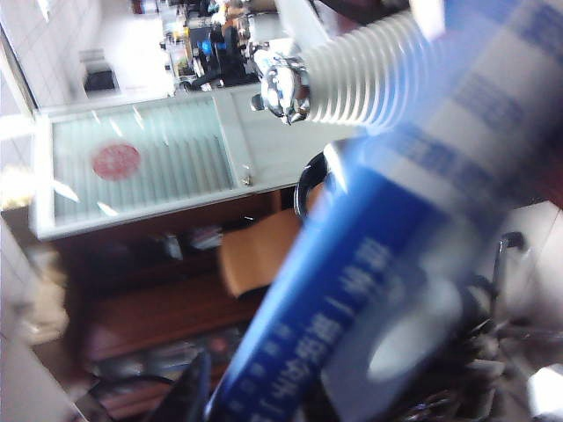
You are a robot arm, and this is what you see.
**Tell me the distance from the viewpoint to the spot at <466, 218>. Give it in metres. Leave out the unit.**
0.082

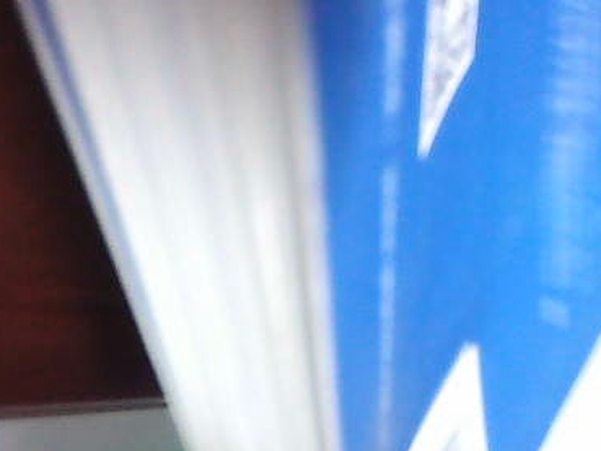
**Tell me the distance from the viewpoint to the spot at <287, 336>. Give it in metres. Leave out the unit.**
0.074

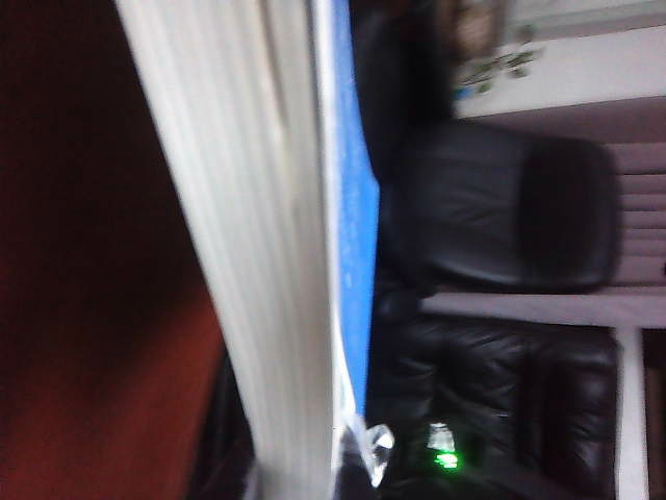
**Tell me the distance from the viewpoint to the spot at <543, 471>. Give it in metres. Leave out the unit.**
1.176

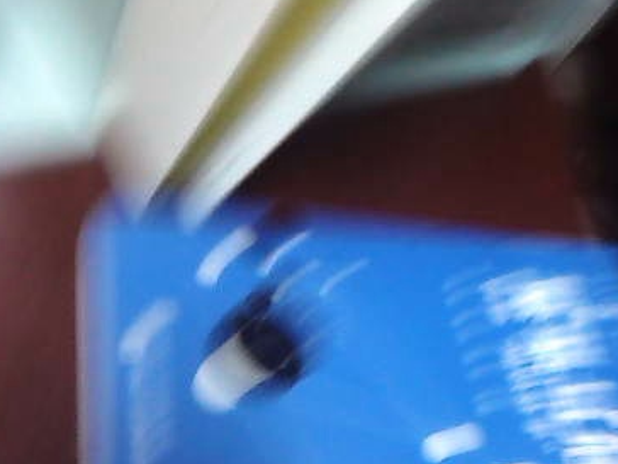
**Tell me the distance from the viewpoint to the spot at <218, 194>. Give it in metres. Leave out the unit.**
0.269

